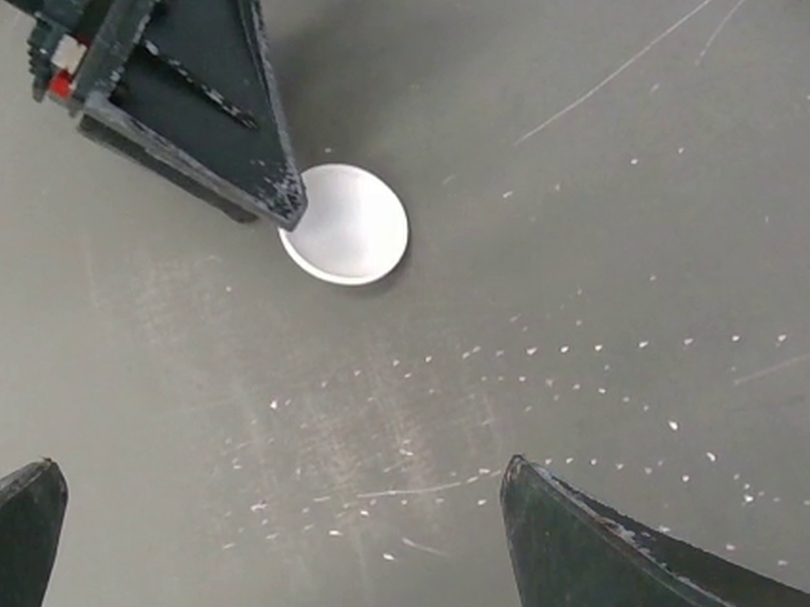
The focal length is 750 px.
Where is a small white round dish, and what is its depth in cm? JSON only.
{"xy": [352, 233], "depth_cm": 30.2}
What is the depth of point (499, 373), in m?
0.282
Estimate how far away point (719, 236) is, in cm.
26.9
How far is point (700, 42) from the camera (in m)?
0.285
